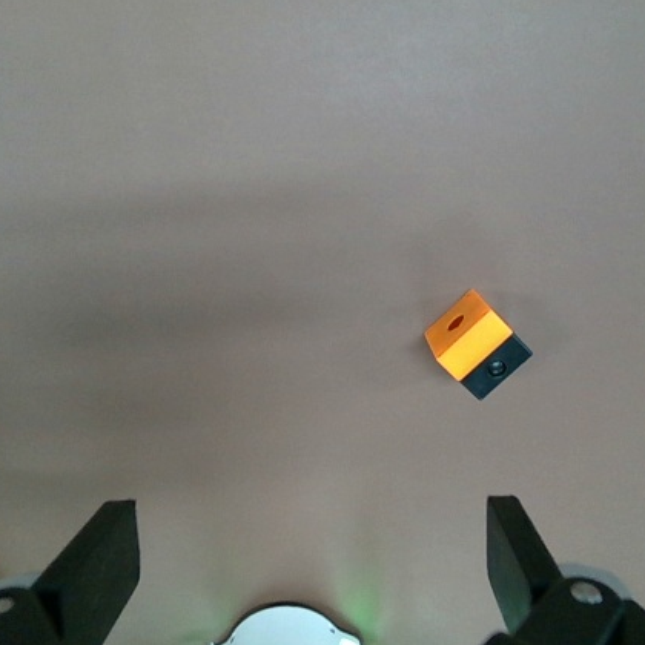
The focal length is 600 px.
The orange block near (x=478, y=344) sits 569mm from the camera.
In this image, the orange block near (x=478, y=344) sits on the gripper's right.
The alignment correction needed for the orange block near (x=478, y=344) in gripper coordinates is 135mm to the right and 38mm down.
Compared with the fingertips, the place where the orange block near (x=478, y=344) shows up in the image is higher.
